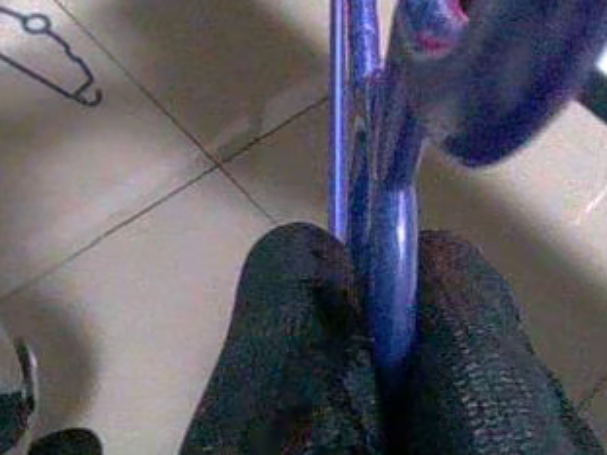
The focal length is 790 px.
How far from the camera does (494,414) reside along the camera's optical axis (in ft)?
0.206

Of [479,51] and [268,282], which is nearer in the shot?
[479,51]

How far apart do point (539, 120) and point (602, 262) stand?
1.025m

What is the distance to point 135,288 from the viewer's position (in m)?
0.903

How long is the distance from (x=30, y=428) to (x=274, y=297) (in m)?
0.560

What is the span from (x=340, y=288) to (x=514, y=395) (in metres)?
0.018

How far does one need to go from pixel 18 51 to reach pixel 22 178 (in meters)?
0.221

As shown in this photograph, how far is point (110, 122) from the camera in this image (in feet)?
3.357

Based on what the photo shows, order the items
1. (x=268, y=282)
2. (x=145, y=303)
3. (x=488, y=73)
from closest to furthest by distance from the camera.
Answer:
(x=488, y=73) < (x=268, y=282) < (x=145, y=303)

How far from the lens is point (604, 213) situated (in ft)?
3.450

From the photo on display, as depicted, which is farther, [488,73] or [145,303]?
[145,303]

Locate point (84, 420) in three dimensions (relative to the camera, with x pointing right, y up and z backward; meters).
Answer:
(-0.226, -0.199, -0.819)

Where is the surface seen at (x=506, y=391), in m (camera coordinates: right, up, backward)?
(0.017, -0.013, -0.065)

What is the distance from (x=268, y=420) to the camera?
6.1 cm

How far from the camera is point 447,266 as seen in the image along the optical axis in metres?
0.080

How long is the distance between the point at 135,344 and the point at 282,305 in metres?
0.828

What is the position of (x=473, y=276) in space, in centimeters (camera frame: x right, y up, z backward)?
(1.7, -0.5, -7.9)

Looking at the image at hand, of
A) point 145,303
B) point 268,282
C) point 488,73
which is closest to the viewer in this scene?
point 488,73

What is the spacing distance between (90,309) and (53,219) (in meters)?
0.129

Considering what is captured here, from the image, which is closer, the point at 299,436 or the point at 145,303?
the point at 299,436

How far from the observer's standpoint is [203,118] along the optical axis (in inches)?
41.12

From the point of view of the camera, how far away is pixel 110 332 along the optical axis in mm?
871

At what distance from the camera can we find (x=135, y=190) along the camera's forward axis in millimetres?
972
